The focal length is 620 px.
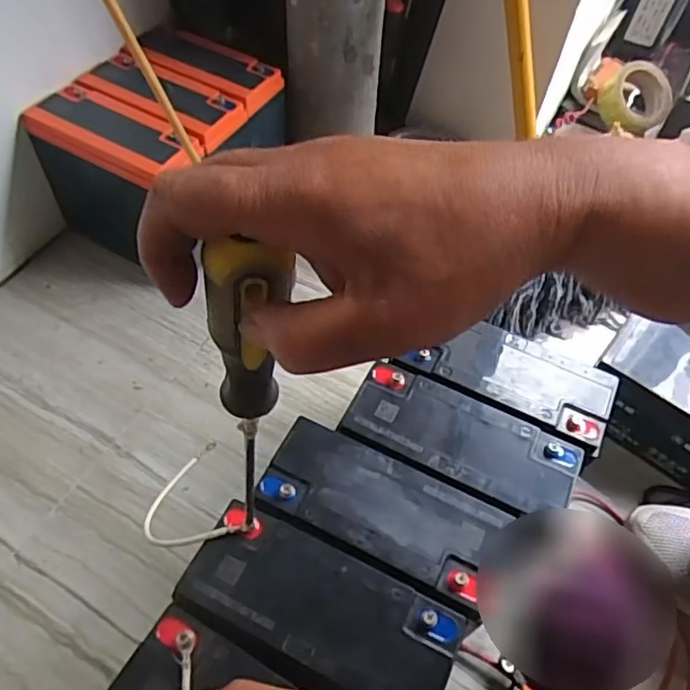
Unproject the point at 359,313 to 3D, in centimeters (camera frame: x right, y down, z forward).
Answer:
(0.5, -1.0, 19.2)

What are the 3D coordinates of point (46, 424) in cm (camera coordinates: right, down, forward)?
(-30.9, 8.3, 64.4)

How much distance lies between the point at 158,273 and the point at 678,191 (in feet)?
0.566

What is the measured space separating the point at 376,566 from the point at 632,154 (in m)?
0.302

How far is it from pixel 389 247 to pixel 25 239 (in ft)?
2.313

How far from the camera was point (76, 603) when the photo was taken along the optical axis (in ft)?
1.786

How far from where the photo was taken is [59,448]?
63.0 centimetres

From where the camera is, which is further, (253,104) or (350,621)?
(253,104)

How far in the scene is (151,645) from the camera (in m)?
0.375

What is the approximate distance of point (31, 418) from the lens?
648 millimetres

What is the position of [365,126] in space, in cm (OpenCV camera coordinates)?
(2.9, -31.4, 89.4)

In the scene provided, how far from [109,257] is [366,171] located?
66.6 centimetres

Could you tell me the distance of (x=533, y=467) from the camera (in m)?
0.461

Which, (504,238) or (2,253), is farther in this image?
(2,253)

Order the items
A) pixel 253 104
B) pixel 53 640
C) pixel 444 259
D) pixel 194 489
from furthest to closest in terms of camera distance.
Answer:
pixel 253 104, pixel 194 489, pixel 53 640, pixel 444 259

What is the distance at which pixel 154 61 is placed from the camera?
28.86 inches

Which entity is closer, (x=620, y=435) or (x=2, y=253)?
(x=620, y=435)

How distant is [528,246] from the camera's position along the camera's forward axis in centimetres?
19.2

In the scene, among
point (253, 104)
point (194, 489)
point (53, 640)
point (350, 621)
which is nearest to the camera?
point (350, 621)

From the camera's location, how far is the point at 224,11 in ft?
2.441

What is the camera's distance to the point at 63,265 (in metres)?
0.772

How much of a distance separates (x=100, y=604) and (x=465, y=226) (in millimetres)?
509

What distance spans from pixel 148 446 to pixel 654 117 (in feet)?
2.944
